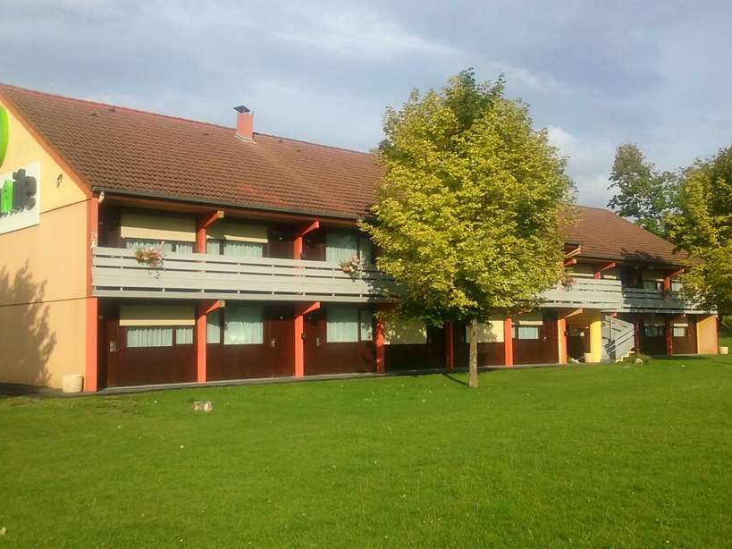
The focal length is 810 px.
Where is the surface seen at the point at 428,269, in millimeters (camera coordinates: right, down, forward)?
(1626, -128, 20988)

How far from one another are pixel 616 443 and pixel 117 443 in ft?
25.5

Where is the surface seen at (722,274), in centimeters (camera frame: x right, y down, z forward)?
(1355, -2, 3070)

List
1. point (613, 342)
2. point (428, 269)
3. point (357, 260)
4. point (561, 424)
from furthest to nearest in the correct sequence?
1. point (613, 342)
2. point (357, 260)
3. point (428, 269)
4. point (561, 424)

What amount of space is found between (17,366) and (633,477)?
21.4 meters

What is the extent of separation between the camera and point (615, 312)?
37495mm

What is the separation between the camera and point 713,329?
148 ft

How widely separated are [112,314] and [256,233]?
568 centimetres

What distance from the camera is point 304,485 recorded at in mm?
9545

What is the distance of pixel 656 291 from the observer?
4044 centimetres

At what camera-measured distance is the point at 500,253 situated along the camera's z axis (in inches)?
842

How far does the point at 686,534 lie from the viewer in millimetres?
7096

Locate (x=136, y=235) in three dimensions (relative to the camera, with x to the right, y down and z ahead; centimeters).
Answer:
(-676, -115, 2375)

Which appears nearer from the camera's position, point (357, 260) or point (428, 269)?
point (428, 269)

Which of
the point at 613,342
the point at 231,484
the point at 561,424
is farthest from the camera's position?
the point at 613,342

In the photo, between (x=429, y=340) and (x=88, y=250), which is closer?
(x=88, y=250)

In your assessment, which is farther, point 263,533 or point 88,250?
point 88,250

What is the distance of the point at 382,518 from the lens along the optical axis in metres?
7.95

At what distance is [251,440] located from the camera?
13058 mm

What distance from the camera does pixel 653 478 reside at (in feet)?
30.4

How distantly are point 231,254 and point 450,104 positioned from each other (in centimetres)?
852

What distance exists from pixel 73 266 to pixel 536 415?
46.1 feet

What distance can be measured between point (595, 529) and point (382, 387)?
49.4ft
